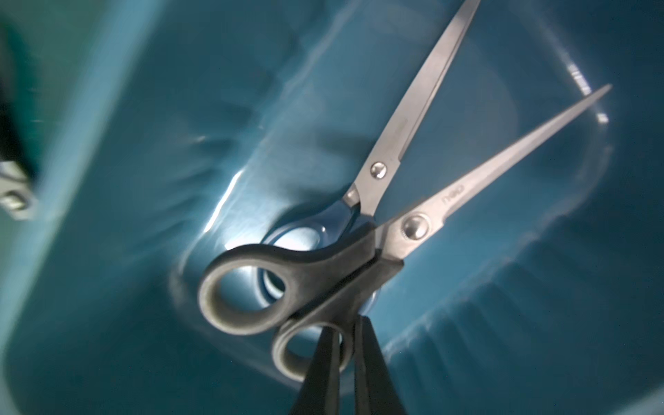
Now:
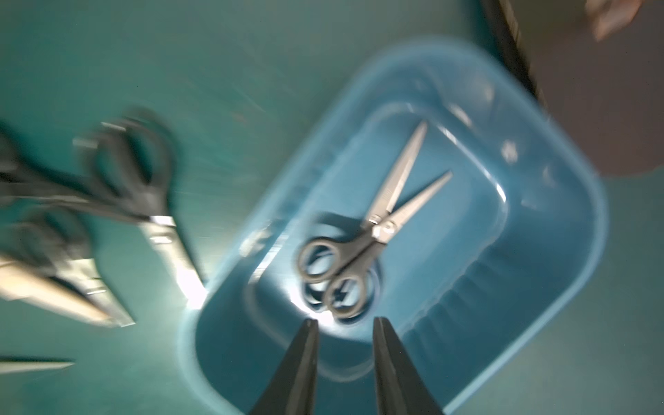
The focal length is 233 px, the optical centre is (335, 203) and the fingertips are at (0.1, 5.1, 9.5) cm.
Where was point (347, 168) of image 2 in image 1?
[329, 72]
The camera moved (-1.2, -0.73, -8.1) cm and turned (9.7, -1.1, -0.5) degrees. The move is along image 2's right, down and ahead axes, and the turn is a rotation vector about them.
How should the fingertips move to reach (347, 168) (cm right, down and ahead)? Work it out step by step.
In image 1: (329, 72)
Lens distortion: small
Corrected for the turn = (329, 72) rotated by (-9.7, 1.1, 0.5) degrees = (335, 120)
Parallax in y = 120 − 168 = -48 px
Pixels from centre = 120 − 203 = -83 px
Depth = (focal length × move down − pixels from centre × move ahead) ÷ parallax = (233 × (-0.73) − (-83) × (-8.1)) ÷ (-48) = (-170.09 − 672.3) ÷ (-48) = -842.39 ÷ (-48) = 17.5 cm
Right of the camera = (x − centre x) × depth ÷ focal length = (347 − 335) × 17.5 ÷ 233 = 0.9 cm
Down from the camera = (y − centre y) × depth ÷ focal length = (168 − 203) × 17.5 ÷ 233 = -2.6 cm
From the fingertips = (right, down, depth) − fingertips = (0.9, -2.6, 17.5) − (0.1, 5.1, 9.5) = (0.8, -7.7, 8.0) cm
Would the fingertips close on that exact spot? no
